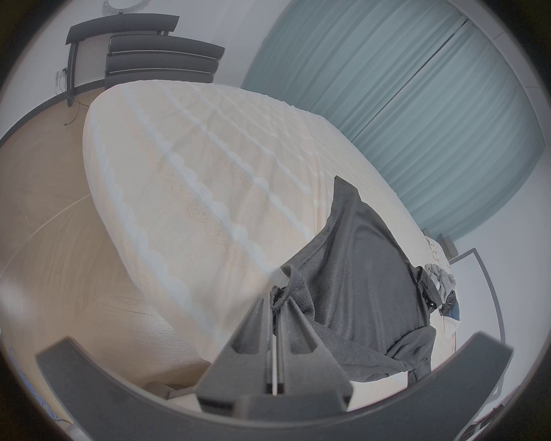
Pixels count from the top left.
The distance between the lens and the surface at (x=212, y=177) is 0.160 metres.
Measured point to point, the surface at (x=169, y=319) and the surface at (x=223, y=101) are 0.406 metres apart.
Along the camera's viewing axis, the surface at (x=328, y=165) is 0.370 metres out.
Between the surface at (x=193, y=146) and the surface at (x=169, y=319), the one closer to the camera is the surface at (x=169, y=319).
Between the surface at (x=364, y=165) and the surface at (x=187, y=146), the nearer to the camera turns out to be the surface at (x=187, y=146).
